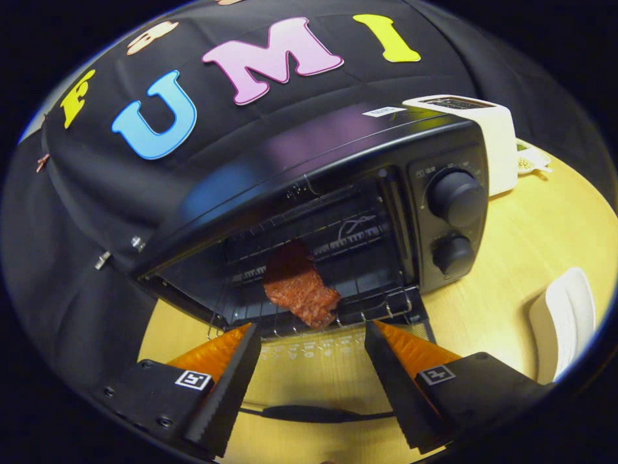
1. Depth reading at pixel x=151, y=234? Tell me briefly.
Roughly 26.3 inches.
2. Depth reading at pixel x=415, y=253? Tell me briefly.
Somewhere near 5.4 inches.
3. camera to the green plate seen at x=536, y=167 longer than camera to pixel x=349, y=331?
There isn't a green plate in this view.
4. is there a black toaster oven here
yes
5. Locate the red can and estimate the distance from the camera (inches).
I don't see any red can in this image.
